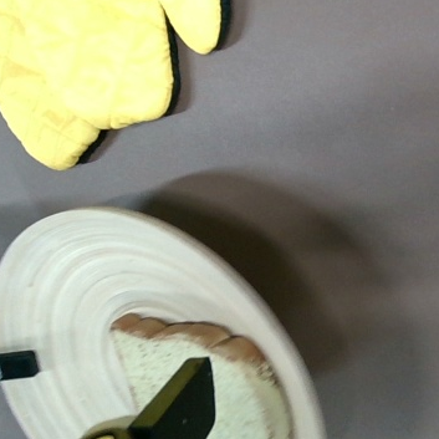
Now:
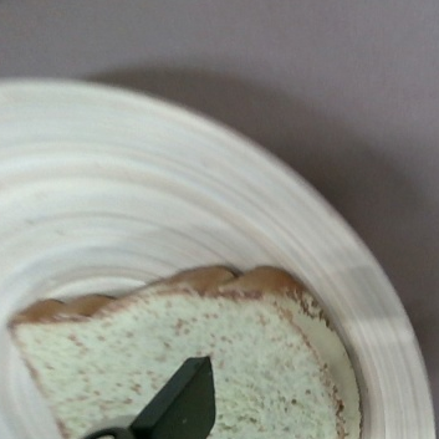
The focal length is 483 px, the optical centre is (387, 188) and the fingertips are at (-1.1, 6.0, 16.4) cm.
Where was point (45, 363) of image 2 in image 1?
[126, 354]
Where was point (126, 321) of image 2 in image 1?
[167, 347]
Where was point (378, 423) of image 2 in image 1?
out of view
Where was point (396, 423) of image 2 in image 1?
out of view
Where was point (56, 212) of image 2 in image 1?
[138, 270]
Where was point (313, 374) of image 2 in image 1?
[258, 412]
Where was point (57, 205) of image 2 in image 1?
[138, 267]
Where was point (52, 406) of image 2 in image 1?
[127, 377]
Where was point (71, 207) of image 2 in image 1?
[145, 270]
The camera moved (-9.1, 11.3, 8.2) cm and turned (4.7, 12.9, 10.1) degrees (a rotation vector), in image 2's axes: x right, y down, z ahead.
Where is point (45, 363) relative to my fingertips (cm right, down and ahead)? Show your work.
In image 1: (126, 354)
Lens distortion: small
Without the rotation = (126, 354) rotated by (-4.7, -12.9, -10.1) degrees = (-5, 496)
Shift in y = 496 - 363 = 133 px
Pixels from centre = 496 - 188 = 308 px
Depth = (focal length * move down - pixels from centre * move ahead) / shift = (483 * 11.3 - 308 * 8.2) / 133 = (5457.9 - 2525.6) / 133 = 2932.3 / 133 = 22.0 cm
Right of the camera: about -15.8 cm
Down from the camera: about 8.1 cm
Offset = (right, down, depth) - fingertips = (-15.8, 8.1, 22.0) - (-1.1, 6.0, 16.4) = (-14.7, 2.1, 5.6) cm
Between the fingers? no
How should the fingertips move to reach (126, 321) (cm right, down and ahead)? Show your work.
In image 1: (167, 347)
Lens distortion: small
Without the rotation = (167, 347) rotated by (-4.7, -12.9, -10.1) degrees = (50, 472)
Shift in y = 472 - 321 = 151 px
Pixels from centre = 472 - 188 = 284 px
Depth = (focal length * move down - pixels from centre * move ahead) / shift = (483 * 11.3 - 284 * 8.2) / 151 = (5457.9 - 2328.8) / 151 = 3129.1 / 151 = 20.7 cm
Right of the camera: about -11.3 cm
Down from the camera: about 5.8 cm
Offset = (right, down, depth) - fingertips = (-11.3, 5.8, 20.7) - (-1.1, 6.0, 16.4) = (-10.2, -0.2, 4.3) cm
Between the fingers? no
